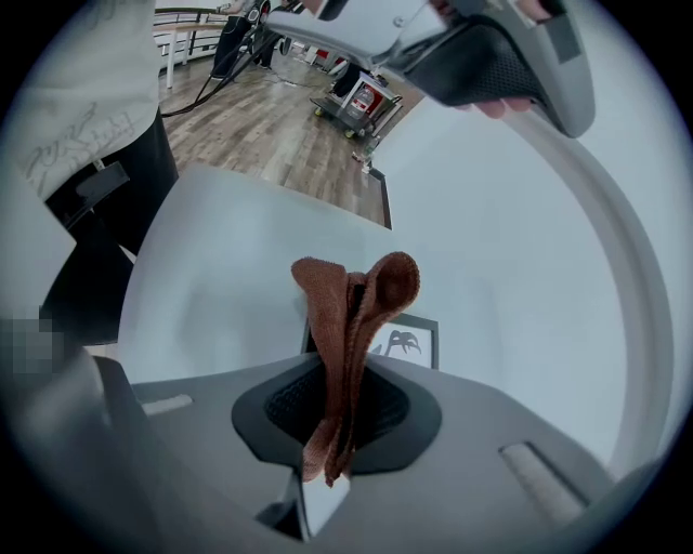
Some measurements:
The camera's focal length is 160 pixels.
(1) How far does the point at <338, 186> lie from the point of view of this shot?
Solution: 1.36 m
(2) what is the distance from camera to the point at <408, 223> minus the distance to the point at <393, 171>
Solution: -0.35 m
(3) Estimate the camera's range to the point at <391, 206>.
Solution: 1.47 m
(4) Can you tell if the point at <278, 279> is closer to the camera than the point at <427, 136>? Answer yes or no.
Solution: yes
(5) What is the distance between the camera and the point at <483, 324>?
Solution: 0.41 m
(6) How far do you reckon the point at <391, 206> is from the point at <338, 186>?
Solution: 0.53 m
